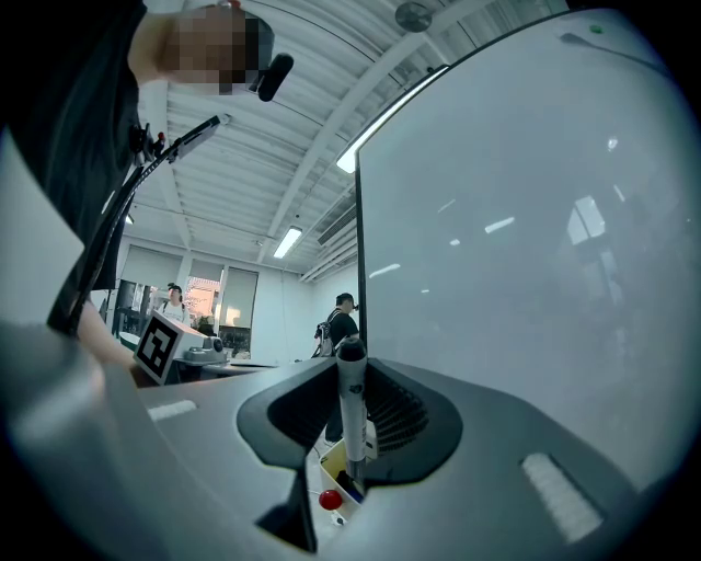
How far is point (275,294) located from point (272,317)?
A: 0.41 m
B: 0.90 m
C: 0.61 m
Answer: C
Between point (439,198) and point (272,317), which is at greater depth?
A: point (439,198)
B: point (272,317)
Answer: B
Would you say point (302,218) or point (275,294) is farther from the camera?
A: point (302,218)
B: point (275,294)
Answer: B
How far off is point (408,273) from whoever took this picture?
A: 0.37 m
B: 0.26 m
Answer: B
